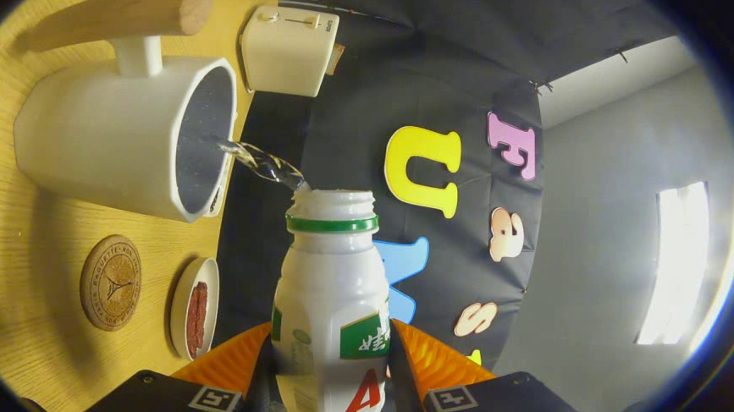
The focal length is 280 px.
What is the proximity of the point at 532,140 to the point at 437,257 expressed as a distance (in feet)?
3.397

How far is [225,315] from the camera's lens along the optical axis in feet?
2.284

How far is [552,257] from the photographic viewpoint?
77.54 inches

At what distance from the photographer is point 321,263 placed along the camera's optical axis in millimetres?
102

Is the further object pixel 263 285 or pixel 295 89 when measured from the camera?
pixel 263 285

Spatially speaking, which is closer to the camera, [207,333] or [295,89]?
[207,333]

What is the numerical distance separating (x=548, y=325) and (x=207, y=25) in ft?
8.694

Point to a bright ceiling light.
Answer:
(674,263)

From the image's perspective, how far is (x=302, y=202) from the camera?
10.7 cm

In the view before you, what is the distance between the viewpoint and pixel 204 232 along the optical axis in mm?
440

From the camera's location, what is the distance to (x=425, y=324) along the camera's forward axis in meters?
0.935

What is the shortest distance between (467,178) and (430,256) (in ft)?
1.356

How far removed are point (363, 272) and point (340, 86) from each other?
1018 millimetres

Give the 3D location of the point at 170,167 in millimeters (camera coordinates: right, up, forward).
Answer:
(-62, 15, 72)

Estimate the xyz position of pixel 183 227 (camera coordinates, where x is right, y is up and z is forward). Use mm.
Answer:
(-264, -34, 338)

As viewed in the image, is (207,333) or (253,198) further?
(253,198)

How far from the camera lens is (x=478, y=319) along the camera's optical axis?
1036mm

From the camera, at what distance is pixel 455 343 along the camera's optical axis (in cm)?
98.2
